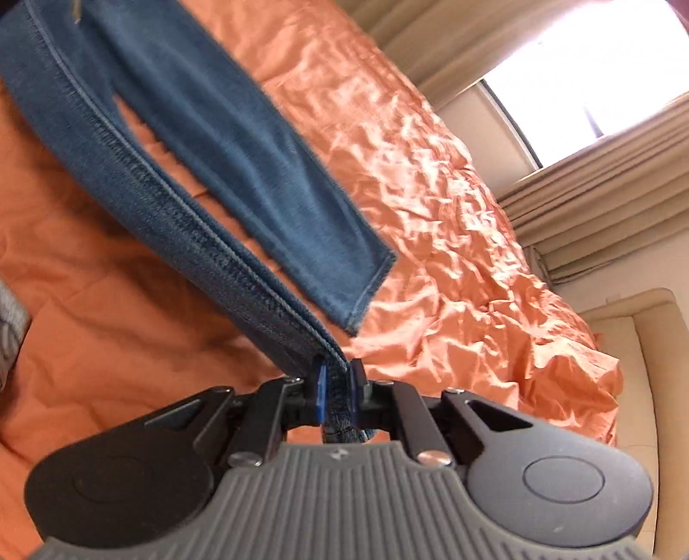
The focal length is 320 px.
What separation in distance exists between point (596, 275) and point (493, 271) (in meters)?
1.304

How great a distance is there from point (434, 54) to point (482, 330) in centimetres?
138.0

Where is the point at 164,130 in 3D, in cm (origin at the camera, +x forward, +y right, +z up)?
(28.5, -19.7, 17.6)

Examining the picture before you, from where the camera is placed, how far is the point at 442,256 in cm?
58.2

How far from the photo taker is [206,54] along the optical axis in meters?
0.363

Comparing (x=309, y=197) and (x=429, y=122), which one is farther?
(x=429, y=122)

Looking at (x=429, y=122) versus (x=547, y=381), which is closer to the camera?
(x=547, y=381)

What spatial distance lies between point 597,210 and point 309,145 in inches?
62.49

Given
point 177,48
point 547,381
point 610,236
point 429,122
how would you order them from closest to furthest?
1. point 177,48
2. point 547,381
3. point 429,122
4. point 610,236

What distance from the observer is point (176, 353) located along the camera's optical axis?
23.0cm

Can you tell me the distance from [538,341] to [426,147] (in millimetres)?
584

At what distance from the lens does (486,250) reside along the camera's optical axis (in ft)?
2.331

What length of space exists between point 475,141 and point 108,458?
1.813m

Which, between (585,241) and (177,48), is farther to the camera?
(585,241)

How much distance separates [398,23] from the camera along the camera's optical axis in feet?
3.830

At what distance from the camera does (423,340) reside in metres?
0.431

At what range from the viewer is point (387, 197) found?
525 millimetres

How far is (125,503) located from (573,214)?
1837 millimetres

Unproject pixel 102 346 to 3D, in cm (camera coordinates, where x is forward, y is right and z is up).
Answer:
(18.9, -17.9, -4.3)

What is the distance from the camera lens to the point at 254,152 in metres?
0.360

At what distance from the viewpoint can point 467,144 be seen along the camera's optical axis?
4.930 ft

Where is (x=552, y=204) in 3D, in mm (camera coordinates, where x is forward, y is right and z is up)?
(1365, 1083, 439)

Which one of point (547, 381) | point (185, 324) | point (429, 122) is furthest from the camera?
point (429, 122)
